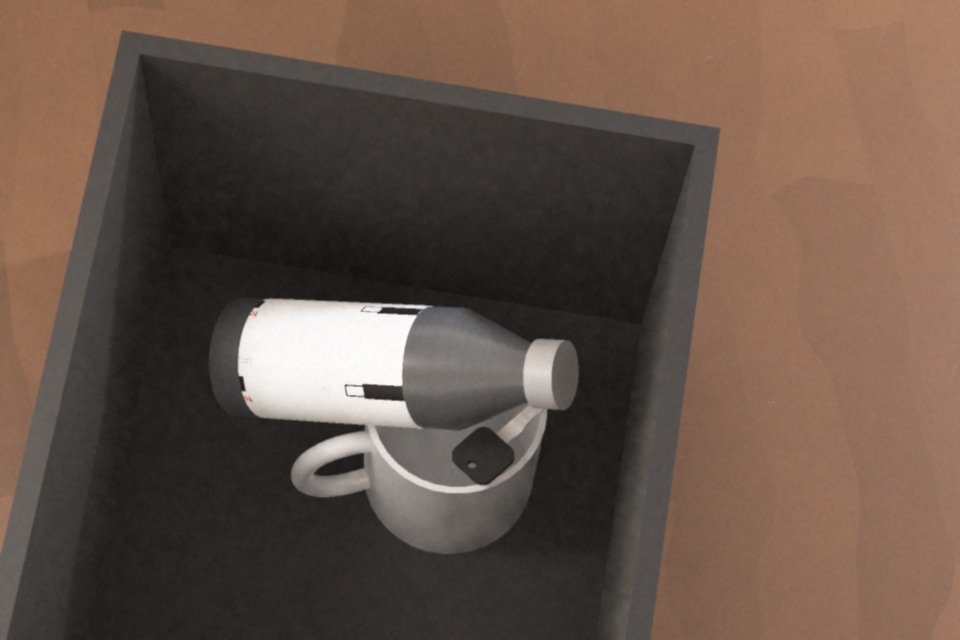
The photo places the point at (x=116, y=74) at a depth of 1.12 m.
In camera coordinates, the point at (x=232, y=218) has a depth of 1.28 m.
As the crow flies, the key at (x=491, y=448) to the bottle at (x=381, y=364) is 0.08 m.
